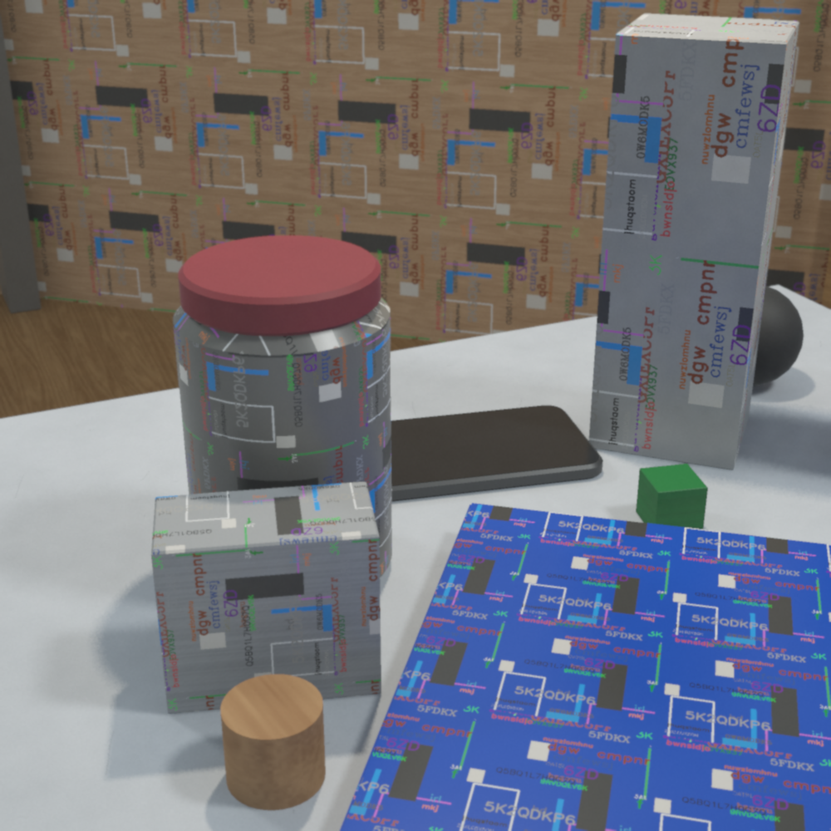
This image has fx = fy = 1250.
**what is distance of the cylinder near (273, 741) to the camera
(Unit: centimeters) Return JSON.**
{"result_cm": 39.2}

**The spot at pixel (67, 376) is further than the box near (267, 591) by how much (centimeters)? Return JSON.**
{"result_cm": 259.8}

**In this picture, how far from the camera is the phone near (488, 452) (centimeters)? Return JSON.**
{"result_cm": 61.3}

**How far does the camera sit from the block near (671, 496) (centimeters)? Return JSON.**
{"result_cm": 54.9}

